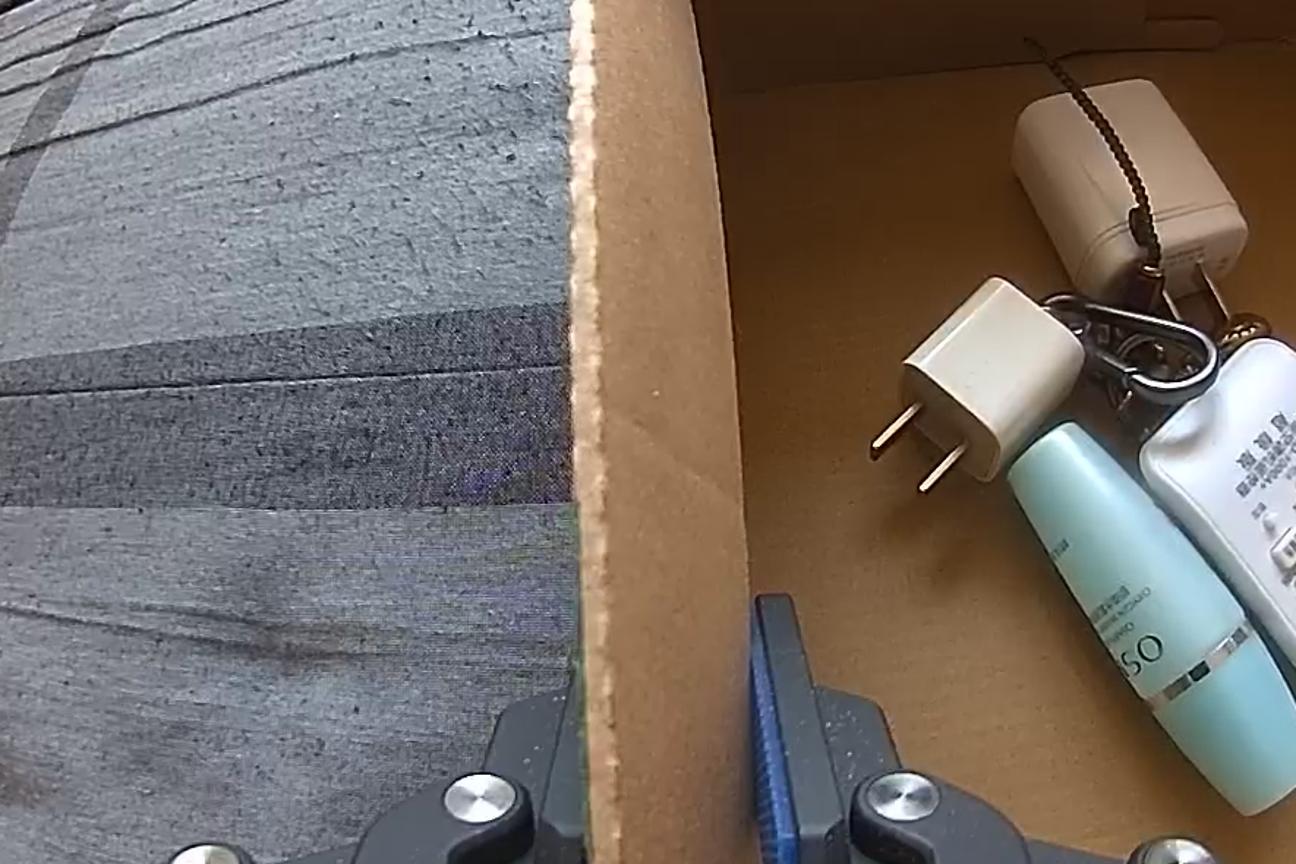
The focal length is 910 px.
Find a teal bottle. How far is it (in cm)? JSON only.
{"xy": [1157, 611], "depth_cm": 14.7}
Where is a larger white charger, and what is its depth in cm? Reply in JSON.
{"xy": [1072, 167], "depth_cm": 18.9}
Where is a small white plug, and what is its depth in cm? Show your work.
Position in the image: (990, 384)
Opposite edges: (916, 349), (1031, 442)
Span in pixels = √((1031 - 916)² + (442 - 349)²) = 148 px
Physical span ≈ 3.0 cm
Distance = focal length · physical span / span in pixels = 910 · 3.0 / 148 = 18.4 cm
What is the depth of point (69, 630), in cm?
20.6
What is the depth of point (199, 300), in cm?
24.9
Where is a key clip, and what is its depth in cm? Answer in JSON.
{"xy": [1148, 347], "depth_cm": 17.2}
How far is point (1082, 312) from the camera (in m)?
0.179
